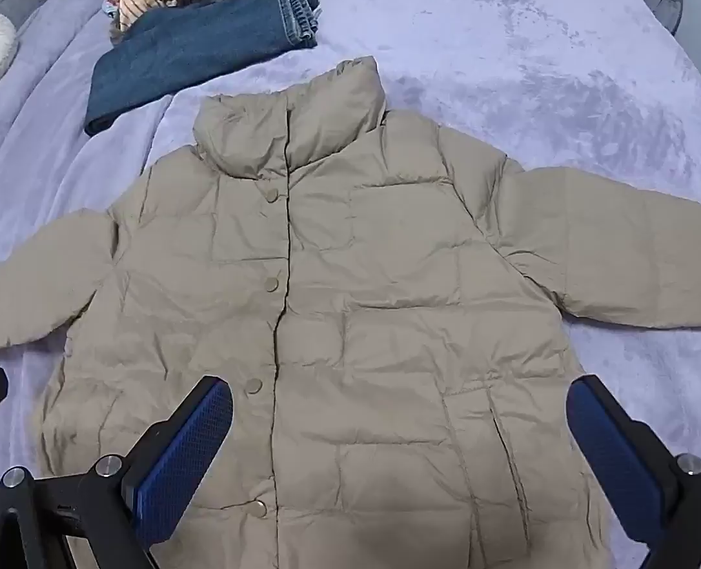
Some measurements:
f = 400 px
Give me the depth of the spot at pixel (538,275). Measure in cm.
Looks like 29.5 cm.
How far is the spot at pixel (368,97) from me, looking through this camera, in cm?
Looks like 35.4 cm.
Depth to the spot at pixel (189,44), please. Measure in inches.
It's 20.1 in away.
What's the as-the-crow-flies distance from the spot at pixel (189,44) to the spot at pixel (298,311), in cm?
I'd say 48.9 cm.
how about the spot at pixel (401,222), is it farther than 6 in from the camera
yes
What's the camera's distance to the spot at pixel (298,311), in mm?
Estimated at 337 mm.
